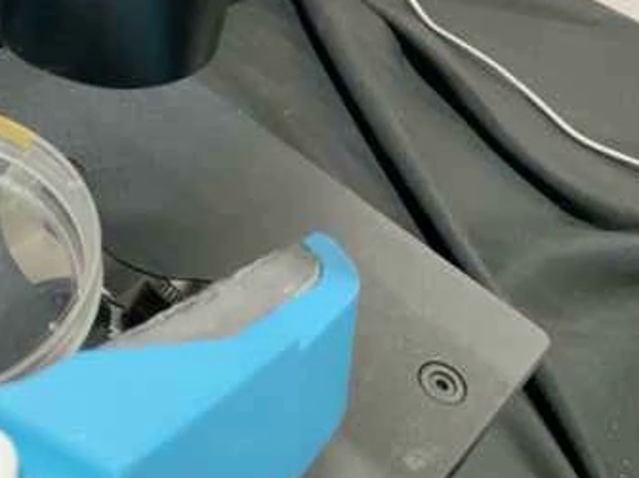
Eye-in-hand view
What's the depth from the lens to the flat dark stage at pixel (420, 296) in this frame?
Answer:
245 millimeters
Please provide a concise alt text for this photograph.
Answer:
Blue gripper part above a dark flat plate
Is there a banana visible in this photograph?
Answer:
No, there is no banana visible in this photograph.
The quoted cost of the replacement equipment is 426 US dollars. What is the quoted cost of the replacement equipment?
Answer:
The quoted cost of the replacement equipment is 426 US dollars.
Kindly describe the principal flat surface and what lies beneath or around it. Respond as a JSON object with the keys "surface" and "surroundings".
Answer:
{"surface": "flat dark grey plate", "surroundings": "wrinkled dark cloth"}
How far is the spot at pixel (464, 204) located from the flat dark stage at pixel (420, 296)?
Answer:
350 millimeters
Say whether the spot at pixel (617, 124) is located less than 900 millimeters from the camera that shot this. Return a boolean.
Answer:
true
